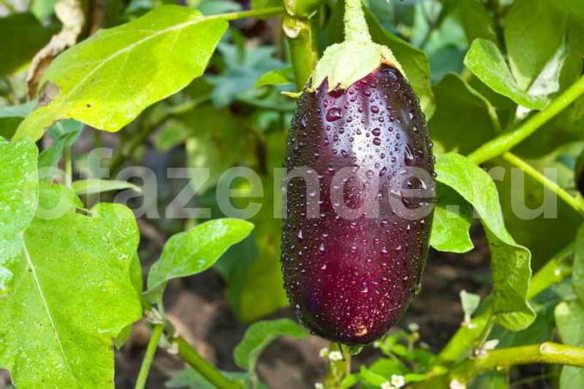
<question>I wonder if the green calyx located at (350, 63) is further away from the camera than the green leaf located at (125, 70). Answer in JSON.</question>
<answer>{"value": false}</answer>
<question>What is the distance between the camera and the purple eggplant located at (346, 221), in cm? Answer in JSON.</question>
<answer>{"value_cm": 63.5}</answer>
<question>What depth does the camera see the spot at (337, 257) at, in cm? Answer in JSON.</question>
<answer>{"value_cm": 63.7}</answer>
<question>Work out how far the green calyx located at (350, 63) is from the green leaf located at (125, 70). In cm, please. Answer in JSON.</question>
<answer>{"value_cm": 16.0}</answer>
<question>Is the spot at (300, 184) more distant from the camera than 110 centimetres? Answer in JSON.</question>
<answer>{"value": false}</answer>
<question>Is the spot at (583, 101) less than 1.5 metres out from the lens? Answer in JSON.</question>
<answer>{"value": true}</answer>
